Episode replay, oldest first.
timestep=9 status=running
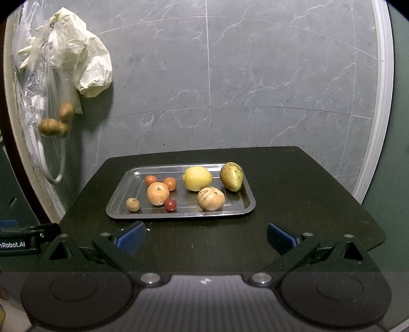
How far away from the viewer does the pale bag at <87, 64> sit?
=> 391 millimetres
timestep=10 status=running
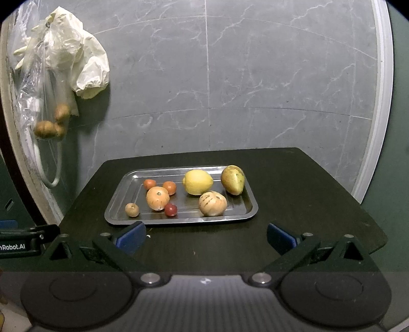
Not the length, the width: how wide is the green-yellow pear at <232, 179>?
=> 49 millimetres
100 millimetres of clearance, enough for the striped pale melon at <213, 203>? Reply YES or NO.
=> YES
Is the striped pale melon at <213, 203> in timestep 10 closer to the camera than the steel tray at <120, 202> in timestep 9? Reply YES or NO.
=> YES
